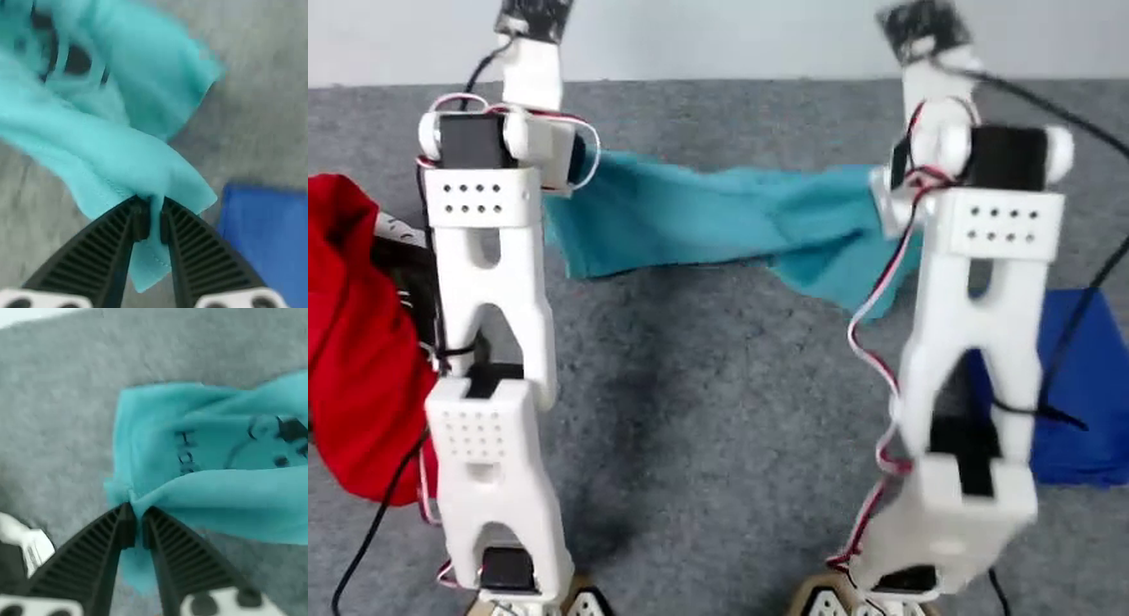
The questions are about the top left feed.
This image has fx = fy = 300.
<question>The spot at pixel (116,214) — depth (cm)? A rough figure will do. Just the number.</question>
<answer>12</answer>
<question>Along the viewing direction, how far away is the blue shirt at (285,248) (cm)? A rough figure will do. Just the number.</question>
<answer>27</answer>
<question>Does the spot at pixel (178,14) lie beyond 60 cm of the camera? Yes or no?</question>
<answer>no</answer>
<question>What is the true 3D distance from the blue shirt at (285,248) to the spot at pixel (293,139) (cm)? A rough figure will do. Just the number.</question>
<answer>11</answer>
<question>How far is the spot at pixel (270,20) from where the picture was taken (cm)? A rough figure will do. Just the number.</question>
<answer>29</answer>
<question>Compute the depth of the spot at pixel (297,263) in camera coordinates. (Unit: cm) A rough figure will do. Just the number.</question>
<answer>27</answer>
